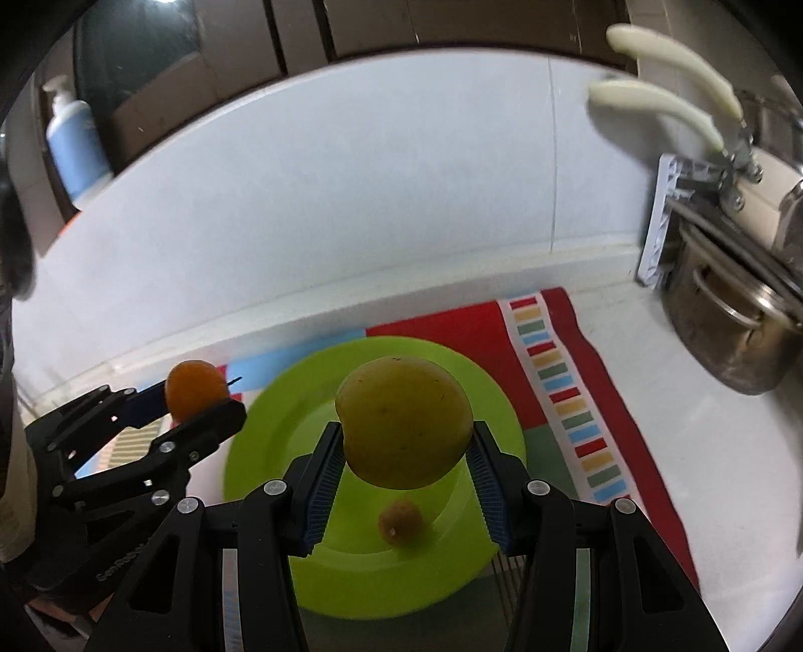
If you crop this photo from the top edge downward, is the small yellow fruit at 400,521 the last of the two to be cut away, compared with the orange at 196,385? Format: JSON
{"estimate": "yes"}
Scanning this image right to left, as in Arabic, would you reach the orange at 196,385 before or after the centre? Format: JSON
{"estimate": "after"}
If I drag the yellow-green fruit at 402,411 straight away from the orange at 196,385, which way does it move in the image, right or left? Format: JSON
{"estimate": "right"}
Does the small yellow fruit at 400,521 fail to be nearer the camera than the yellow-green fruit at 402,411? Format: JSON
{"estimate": "yes"}
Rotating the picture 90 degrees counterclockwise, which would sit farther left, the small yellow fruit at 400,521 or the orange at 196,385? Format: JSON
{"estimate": "the orange"}
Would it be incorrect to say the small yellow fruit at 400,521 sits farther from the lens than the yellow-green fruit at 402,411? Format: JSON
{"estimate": "no"}
